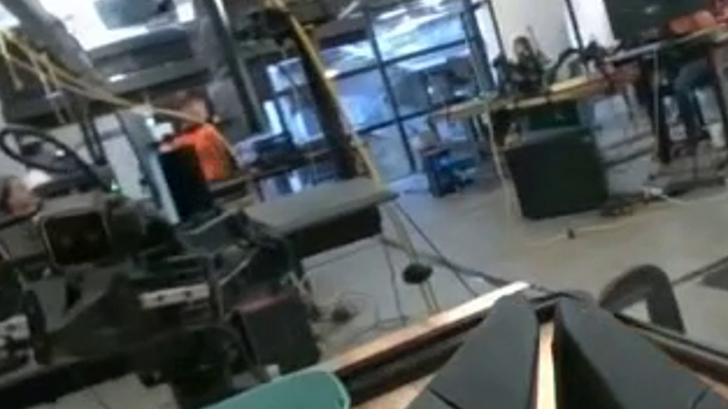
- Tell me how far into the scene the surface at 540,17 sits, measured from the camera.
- 548.6 cm
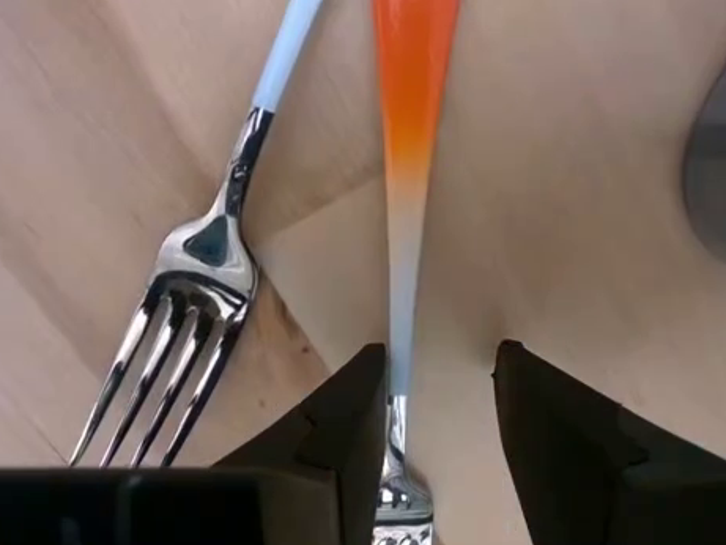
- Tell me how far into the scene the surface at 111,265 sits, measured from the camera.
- 10.5 cm
